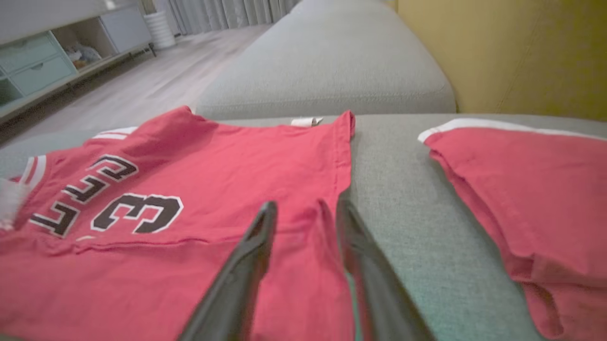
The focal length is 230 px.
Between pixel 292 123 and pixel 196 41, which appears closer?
pixel 292 123

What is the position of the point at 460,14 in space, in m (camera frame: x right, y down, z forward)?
(0.309, -0.347, 0.445)

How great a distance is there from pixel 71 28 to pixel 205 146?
9.327 feet

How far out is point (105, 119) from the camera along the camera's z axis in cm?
139.2

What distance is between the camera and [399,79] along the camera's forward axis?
0.429 m

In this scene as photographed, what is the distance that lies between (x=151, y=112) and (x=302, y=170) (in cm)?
152.5

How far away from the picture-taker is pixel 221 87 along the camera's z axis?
50.9 cm

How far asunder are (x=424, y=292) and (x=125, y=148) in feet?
0.915

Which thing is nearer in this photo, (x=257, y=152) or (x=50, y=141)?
(x=257, y=152)

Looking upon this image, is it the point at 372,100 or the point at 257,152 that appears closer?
the point at 257,152

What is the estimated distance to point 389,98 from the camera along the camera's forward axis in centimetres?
41.8

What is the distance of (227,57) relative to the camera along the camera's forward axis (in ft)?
6.635

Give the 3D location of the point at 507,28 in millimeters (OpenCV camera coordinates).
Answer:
(293, -233, 320)

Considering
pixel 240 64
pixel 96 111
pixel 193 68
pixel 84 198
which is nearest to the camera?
pixel 84 198

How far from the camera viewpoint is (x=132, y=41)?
2.166 meters

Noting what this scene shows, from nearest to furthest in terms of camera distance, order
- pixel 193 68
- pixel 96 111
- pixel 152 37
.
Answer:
pixel 96 111, pixel 193 68, pixel 152 37

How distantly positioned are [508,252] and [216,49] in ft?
9.091

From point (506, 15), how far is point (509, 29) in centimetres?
2.0

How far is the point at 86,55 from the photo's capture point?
1.927 m

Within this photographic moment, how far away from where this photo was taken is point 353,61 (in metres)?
0.483

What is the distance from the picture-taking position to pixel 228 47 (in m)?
2.310

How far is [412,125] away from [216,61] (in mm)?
2178

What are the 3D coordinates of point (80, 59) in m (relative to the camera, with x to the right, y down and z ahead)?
(-1.897, -1.102, 1.883)
